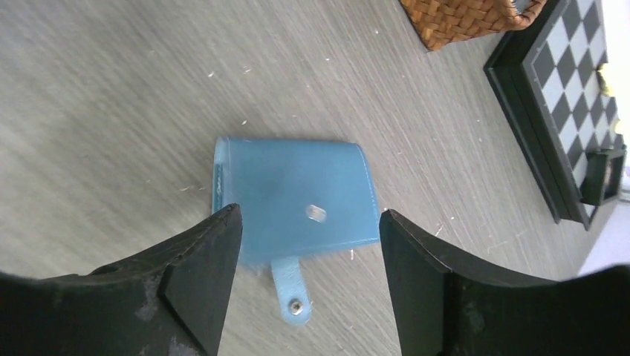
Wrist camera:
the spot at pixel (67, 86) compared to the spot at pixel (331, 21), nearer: The spot at pixel (67, 86)
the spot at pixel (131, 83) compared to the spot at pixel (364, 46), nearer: The spot at pixel (131, 83)
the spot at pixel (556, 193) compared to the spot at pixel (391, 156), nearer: The spot at pixel (391, 156)
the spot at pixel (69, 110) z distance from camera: 16.1 centimeters
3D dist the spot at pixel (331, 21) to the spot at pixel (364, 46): 3.4 centimeters
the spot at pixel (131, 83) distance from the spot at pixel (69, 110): 3.3 centimeters
